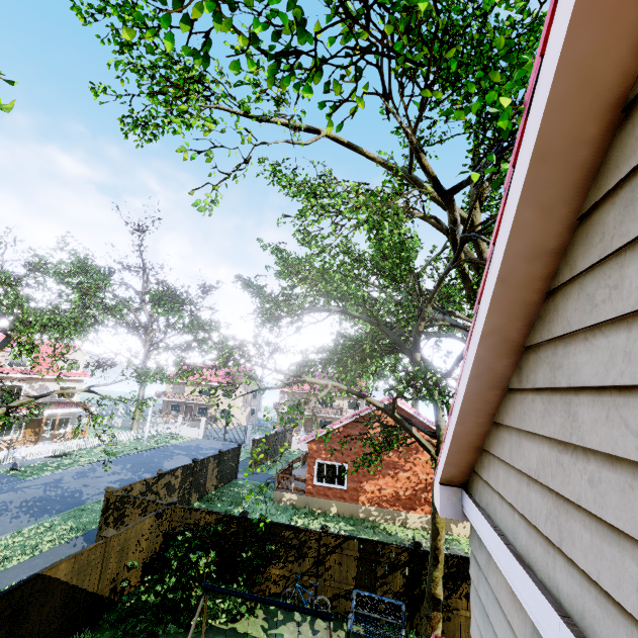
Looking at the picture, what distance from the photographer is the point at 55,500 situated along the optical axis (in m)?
18.3

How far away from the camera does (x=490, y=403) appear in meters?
2.46

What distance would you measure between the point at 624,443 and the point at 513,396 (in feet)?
3.61

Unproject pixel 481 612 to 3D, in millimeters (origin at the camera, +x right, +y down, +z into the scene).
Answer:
(1390, 2502, 2772)

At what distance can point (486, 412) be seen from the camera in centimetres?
254

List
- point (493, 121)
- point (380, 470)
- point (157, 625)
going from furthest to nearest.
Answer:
point (380, 470)
point (157, 625)
point (493, 121)

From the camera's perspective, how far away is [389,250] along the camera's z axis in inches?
357

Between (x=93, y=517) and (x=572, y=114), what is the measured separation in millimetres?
22340

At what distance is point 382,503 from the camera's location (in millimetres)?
18692

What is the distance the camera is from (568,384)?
1512 millimetres

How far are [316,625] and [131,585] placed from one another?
243 inches

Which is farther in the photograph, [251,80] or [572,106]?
[251,80]

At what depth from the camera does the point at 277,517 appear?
17979 millimetres

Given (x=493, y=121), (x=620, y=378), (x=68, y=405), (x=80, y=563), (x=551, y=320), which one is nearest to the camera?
(x=620, y=378)

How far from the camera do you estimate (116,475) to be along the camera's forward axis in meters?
23.6

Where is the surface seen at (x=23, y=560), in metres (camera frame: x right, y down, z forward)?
(-11.32, 9.26, 12.37)

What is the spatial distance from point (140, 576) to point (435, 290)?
45.0ft

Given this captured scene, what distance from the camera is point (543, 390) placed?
1791 millimetres

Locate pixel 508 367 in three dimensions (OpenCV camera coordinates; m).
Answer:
(1.27, 0.33, 2.18)

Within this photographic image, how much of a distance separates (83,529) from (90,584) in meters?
7.93

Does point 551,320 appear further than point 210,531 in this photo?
No

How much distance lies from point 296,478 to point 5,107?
20.9 m

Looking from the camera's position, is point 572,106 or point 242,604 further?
point 242,604
